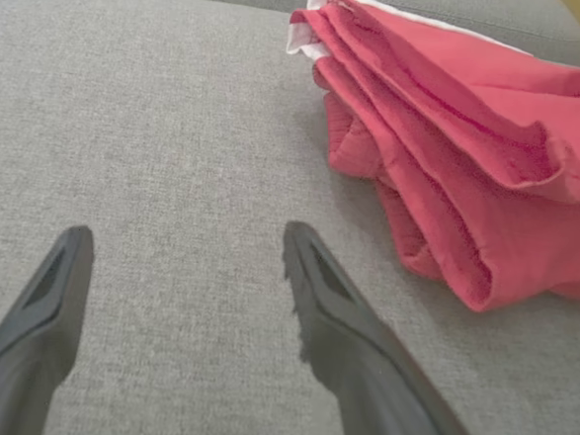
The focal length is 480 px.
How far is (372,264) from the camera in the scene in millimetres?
195

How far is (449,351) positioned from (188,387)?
91mm

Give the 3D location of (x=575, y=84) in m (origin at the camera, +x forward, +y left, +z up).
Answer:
(0.222, -0.116, 0.055)

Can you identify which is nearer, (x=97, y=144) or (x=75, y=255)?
(x=75, y=255)

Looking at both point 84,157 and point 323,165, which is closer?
point 84,157

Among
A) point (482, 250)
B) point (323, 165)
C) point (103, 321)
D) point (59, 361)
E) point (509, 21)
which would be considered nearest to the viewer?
point (59, 361)

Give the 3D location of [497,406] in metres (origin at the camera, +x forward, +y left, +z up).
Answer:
(0.172, -0.065, -0.060)

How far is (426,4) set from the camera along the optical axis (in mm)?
566

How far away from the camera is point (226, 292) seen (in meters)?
0.167

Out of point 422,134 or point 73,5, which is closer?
point 422,134

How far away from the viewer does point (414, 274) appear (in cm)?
19.8

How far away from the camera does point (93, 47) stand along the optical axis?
0.824 ft

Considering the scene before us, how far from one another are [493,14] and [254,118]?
0.467 meters

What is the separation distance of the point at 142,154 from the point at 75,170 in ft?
0.098

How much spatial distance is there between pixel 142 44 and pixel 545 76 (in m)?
0.199

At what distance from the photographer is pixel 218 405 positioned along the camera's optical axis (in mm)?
143

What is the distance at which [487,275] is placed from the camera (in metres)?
0.175

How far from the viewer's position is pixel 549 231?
17.8cm

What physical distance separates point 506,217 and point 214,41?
0.199 meters

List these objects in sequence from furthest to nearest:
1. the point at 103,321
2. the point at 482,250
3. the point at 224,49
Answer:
1. the point at 224,49
2. the point at 482,250
3. the point at 103,321

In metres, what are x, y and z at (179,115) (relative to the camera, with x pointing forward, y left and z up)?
(0.225, 0.052, 0.049)

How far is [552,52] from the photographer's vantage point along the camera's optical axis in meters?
0.622

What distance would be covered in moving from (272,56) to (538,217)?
6.96 inches
